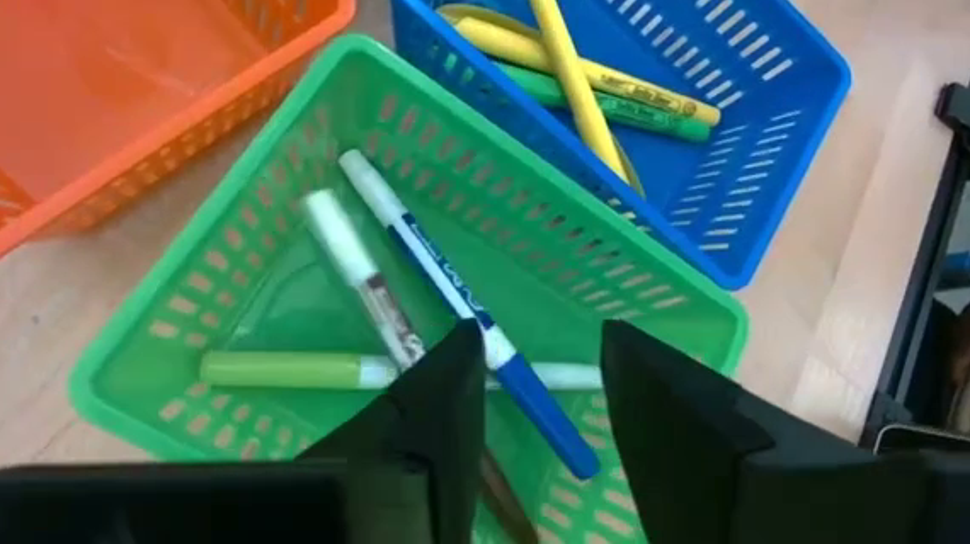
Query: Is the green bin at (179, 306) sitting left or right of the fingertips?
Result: left
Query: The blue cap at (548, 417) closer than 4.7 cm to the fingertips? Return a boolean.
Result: false
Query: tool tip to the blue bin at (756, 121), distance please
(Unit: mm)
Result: 179 mm
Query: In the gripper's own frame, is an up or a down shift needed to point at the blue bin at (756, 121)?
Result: up
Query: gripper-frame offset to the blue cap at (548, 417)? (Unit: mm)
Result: right 9 mm, down 59 mm and forward 53 mm
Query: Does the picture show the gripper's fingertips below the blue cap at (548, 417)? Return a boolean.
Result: false
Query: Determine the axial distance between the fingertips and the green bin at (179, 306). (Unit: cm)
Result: 2.8 cm
